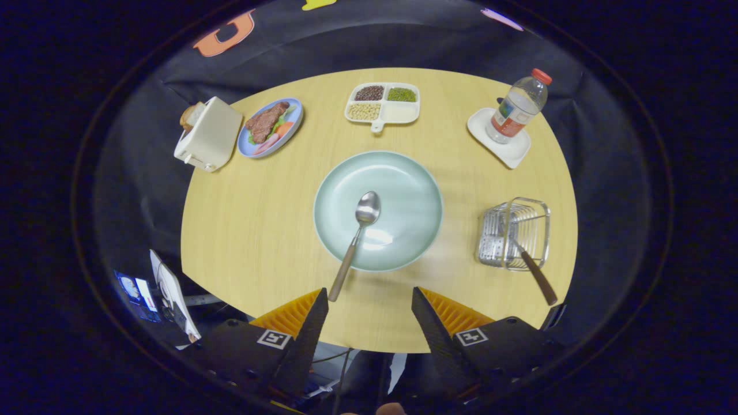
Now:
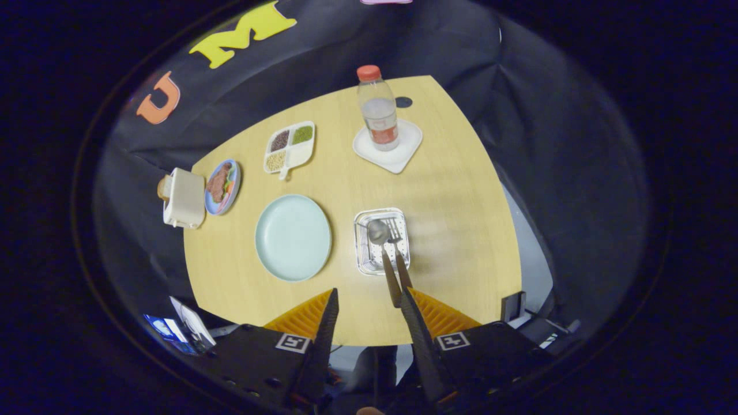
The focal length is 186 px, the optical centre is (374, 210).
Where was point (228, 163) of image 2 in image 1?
[286, 103]
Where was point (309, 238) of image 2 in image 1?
[401, 214]
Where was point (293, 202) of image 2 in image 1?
[391, 160]
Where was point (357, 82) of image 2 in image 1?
[453, 69]
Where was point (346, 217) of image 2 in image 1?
[455, 200]
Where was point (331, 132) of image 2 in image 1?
[435, 104]
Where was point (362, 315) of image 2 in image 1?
hidden
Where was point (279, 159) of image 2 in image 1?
[370, 111]
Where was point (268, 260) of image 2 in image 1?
[322, 233]
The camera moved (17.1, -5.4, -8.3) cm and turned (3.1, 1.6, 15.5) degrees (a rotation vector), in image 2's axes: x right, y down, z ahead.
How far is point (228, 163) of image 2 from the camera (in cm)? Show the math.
Same point in image 1: (286, 103)
Lens distortion: too large to triangulate
Depth ≈ 45.9 cm
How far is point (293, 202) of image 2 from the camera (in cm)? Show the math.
Same point in image 1: (391, 160)
Lens distortion: too large to triangulate
Depth ≈ 38.4 cm
